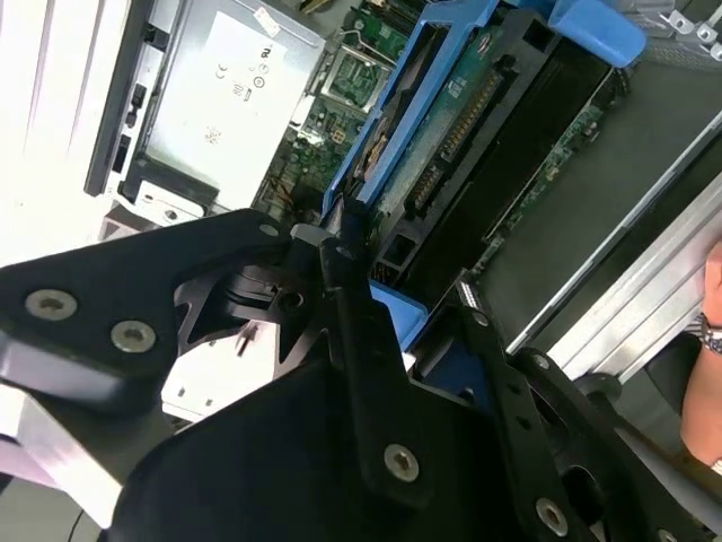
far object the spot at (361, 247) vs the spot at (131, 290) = spot at (361, 247)
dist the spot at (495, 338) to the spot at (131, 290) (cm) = 9
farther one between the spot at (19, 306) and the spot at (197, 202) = spot at (197, 202)
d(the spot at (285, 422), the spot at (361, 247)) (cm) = 7
